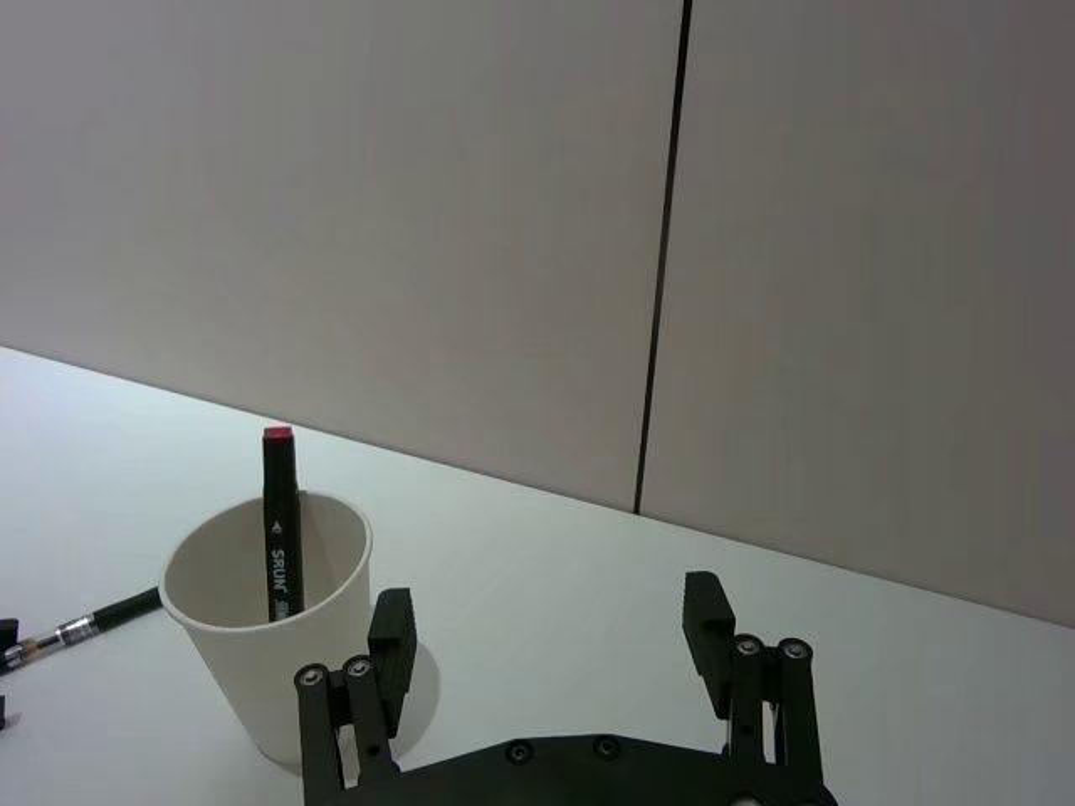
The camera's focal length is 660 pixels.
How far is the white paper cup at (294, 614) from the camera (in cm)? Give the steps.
Physical size ≈ 8.5 cm
Edges: (210, 670), (367, 566)
Size in the image = √((367 − 210)² + (670 − 566)²) = 188 px
Distance from the camera = focal length × physical size / size in the image = 660 × 8.5 / 188 = 29.8 cm
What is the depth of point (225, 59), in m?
0.421
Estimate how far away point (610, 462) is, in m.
0.463
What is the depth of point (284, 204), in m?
0.465
